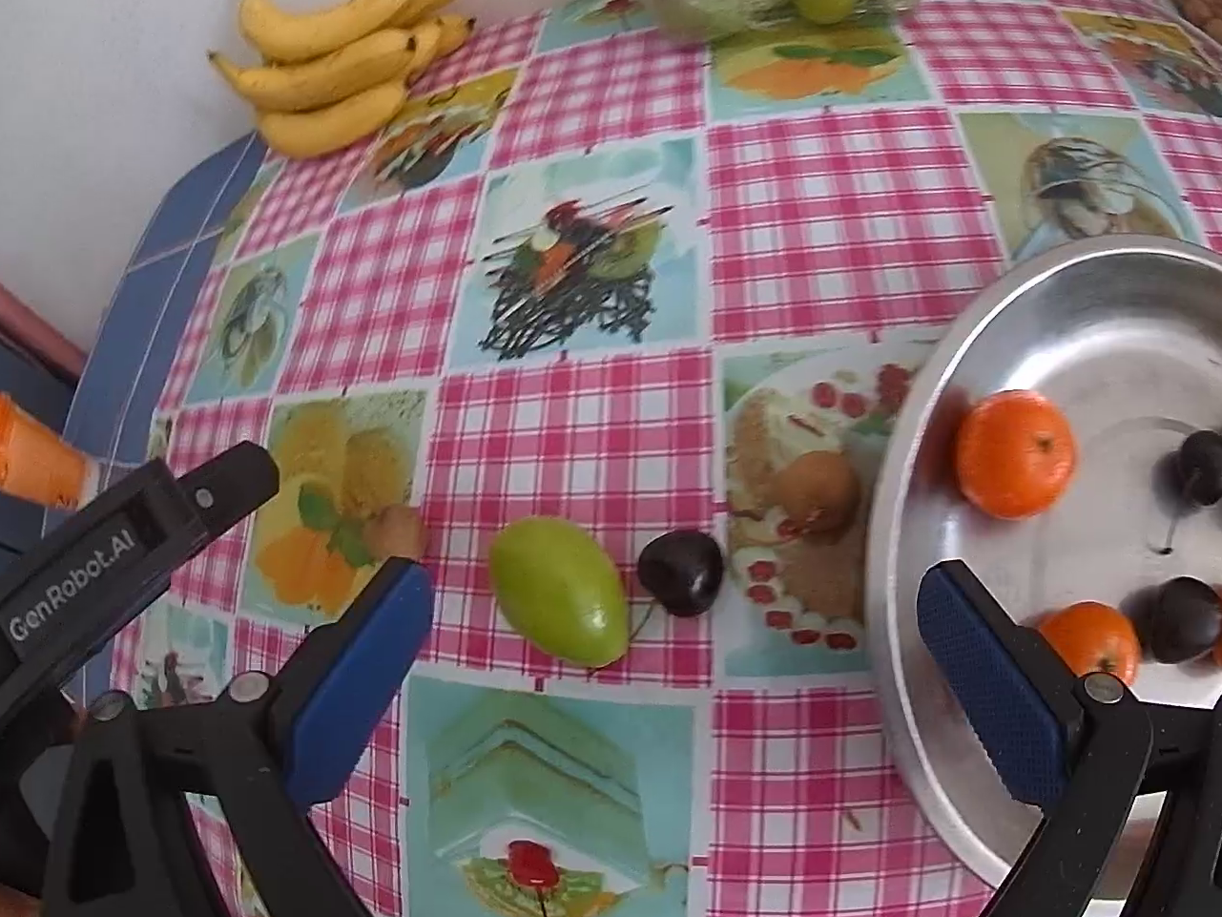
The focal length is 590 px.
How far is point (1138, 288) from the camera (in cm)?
16.7
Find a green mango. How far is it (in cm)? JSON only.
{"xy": [555, 585], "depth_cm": 16.7}
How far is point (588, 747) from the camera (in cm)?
17.1
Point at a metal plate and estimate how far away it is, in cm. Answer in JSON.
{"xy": [1149, 340], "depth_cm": 17.2}
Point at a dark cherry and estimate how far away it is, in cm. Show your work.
Pixel: (677, 563)
Opposite edges: (654, 538), (715, 599)
Span in the image = √((715 − 654)² + (599 − 538)²) = 86 px
True span ≈ 2.7 cm
Distance from the camera = focal length × true span / span in the image = 590 × 2.7 / 86 = 18.5 cm
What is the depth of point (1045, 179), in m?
0.217
